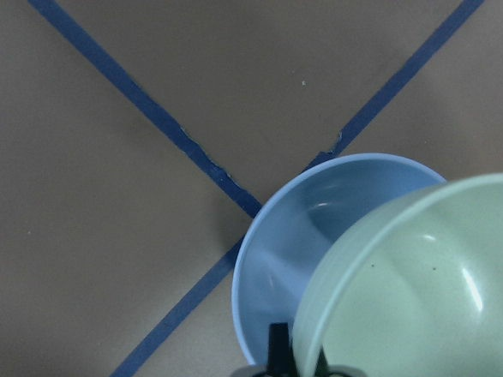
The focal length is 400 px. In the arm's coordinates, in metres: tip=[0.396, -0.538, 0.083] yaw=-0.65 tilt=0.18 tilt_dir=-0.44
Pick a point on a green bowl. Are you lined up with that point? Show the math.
Green bowl: pixel (421, 295)
Going straight down, the gripper lands at: (261, 296)
Error right in the picture ≈ 0.079 m
Error up in the picture ≈ 0.006 m
Picture right, in the arm's axes = (cos(yaw), sin(yaw)) = (cos(-0.65), sin(-0.65)) = (0.796, -0.605)
Picture up, in the arm's axes = (-sin(yaw), cos(yaw)) = (0.605, 0.796)
Move = error right × picture right + error up × picture up = 0.079 × (0.796, -0.605) + 0.006 × (0.605, 0.796) = (0.067, -0.043) m
Goal = tip + move = (0.396, -0.538) + (0.067, -0.043) = (0.463, -0.581) m
Length of the move = √(0.067² + (-0.043)²) = 0.080 m
Lined up (within 0.02 m)? 0.080 ≥ 0.02, so no
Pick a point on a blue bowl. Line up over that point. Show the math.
Blue bowl: pixel (305, 218)
Going straight down, the gripper lands at: (261, 296)
Error right in the picture ≈ 0.028 m
Error up in the picture ≈ 0.044 m
Picture right, in the arm's axes = (cos(yaw), sin(yaw)) = (cos(-0.65), sin(-0.65)) = (0.796, -0.605)
Picture up, in the arm's axes = (-sin(yaw), cos(yaw)) = (0.605, 0.796)
Move = error right × picture right + error up × picture up = 0.028 × (0.796, -0.605) + 0.044 × (0.605, 0.796) = (0.049, 0.018) m
Goal = tip + move = (0.396, -0.538) + (0.049, 0.018) = (0.445, -0.520) m
Length of the move = √(0.049² + 0.018²) = 0.052 m
Lined up before the move (within 0.02 m)? 0.052 ≥ 0.02, so no
